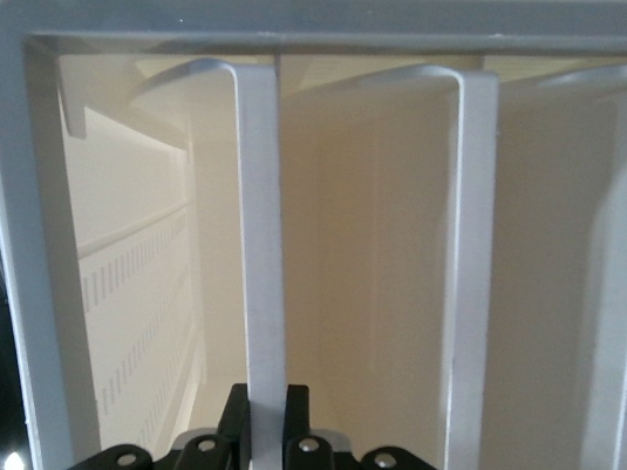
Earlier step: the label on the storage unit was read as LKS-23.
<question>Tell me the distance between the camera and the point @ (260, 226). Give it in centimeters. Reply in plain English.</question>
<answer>The point @ (260, 226) sits about 13.0 centimeters away.</answer>
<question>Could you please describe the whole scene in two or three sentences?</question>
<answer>A close-up shows a pale plastic structure with a grey outer frame, a cream-coloured interior and several upright panels with curved tops. Rows of small slots run along the left inner wall. At the bottom, black gripper fingers with metal screws sit on either side of one of the upright panels.</answer>
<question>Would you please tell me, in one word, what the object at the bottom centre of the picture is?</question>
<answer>Gripper</answer>
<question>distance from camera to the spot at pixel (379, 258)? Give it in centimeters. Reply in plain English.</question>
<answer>Around 24.8 centimeters.</answer>
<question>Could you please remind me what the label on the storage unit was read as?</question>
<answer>The label was read as LKS-23.</answer>
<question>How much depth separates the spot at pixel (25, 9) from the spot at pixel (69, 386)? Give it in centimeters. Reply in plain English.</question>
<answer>The spot at pixel (69, 386) sits 2.0 centimeters further back.</answer>
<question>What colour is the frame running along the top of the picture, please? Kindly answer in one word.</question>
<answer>Grey</answer>
